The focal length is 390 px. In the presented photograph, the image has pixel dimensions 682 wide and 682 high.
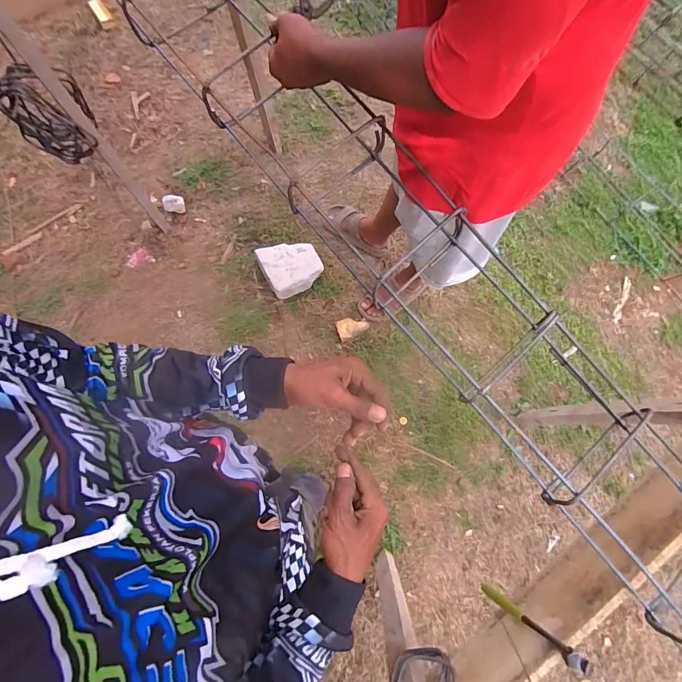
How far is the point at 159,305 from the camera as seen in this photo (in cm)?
147.3

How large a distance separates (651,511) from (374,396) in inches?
22.41

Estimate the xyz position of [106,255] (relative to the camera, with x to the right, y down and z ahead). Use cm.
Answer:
(-86.2, -31.0, 150.6)

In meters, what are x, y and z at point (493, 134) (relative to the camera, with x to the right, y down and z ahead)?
(0.232, -0.309, 0.591)

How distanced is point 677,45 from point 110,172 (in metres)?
2.480

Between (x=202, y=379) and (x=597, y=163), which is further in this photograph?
(x=597, y=163)

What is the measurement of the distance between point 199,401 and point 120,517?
0.631 feet

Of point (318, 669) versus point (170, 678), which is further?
point (318, 669)

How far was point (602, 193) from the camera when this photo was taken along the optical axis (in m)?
1.583

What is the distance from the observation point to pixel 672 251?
1498 millimetres

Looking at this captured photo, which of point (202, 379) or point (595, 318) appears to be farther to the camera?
point (595, 318)

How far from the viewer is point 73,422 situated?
10.24 inches

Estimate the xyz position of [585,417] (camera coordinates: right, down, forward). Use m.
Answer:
(0.700, 0.221, 1.064)

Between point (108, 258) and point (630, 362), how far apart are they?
6.541ft

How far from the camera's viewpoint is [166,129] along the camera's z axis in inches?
65.48

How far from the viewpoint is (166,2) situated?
6.094 feet

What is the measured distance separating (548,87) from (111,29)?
6.449 feet

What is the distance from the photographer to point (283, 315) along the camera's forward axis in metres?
1.489

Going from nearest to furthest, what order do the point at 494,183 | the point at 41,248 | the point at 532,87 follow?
the point at 532,87
the point at 494,183
the point at 41,248

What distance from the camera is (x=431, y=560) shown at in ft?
4.063

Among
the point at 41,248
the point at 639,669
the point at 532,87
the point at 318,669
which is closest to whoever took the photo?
the point at 318,669

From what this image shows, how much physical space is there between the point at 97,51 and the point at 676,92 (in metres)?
2.520

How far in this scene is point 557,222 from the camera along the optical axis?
1561mm
